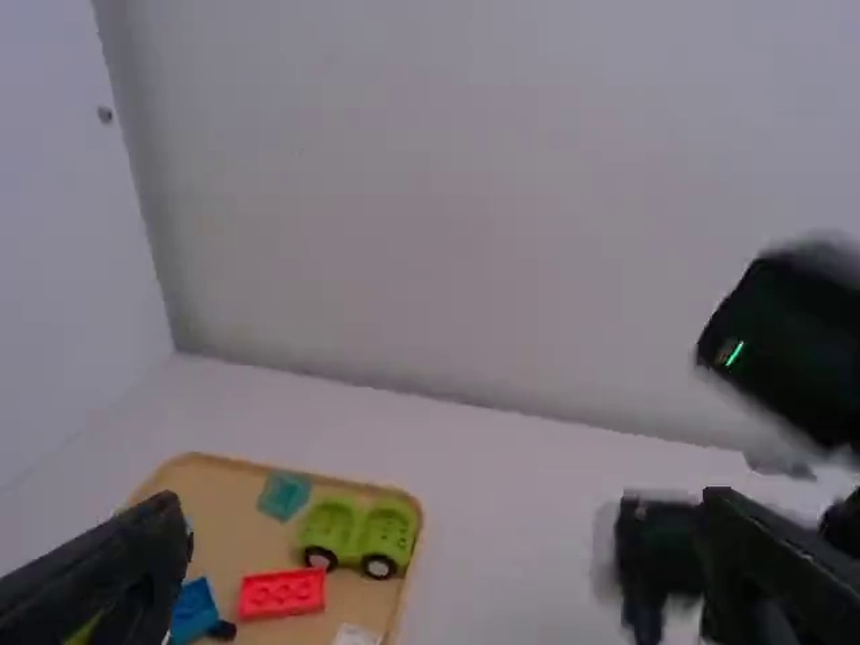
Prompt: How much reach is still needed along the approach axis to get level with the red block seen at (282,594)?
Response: 199 millimetres

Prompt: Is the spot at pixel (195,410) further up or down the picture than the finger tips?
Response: Up

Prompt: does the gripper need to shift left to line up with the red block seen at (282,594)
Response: Yes

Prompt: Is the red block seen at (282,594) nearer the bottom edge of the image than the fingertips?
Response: Yes

